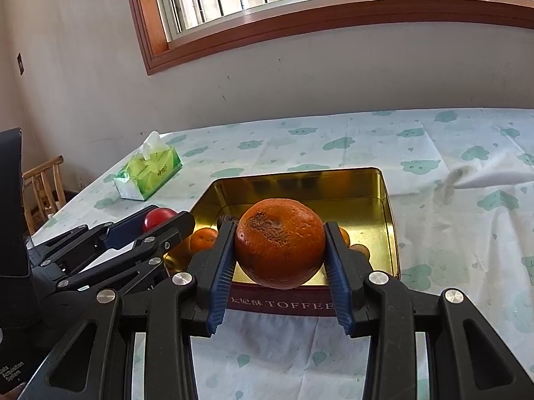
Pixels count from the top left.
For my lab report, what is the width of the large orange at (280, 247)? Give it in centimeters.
About 3.8 centimeters, judging by the image.
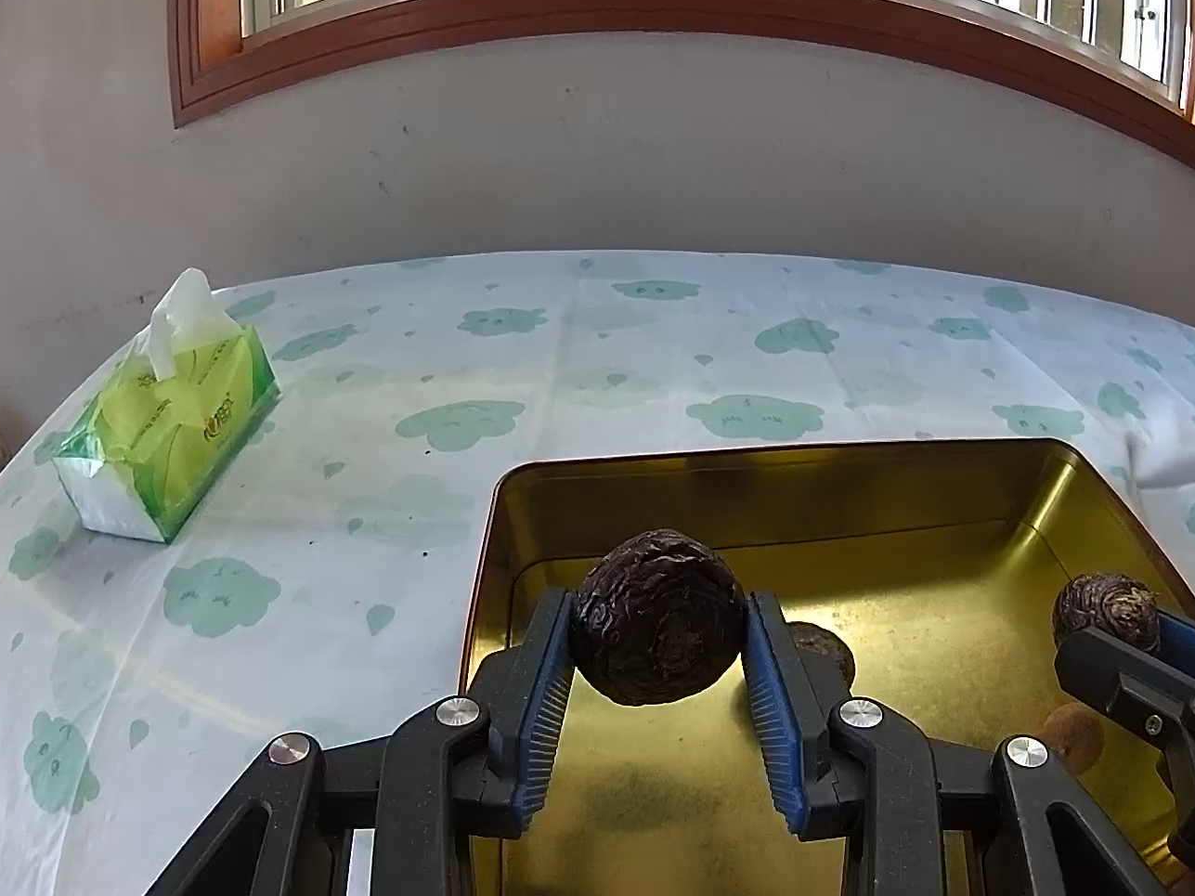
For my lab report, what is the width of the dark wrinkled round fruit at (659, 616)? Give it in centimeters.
About 3.7 centimeters, judging by the image.
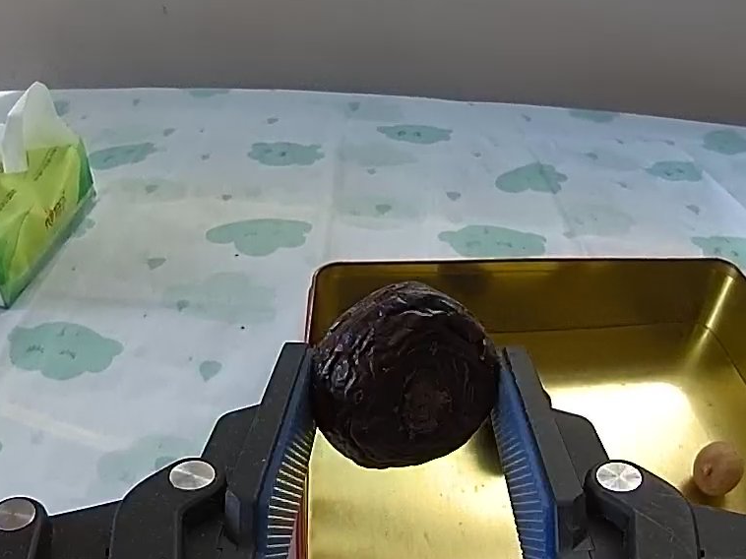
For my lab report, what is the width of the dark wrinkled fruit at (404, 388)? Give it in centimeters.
About 3.7 centimeters, judging by the image.
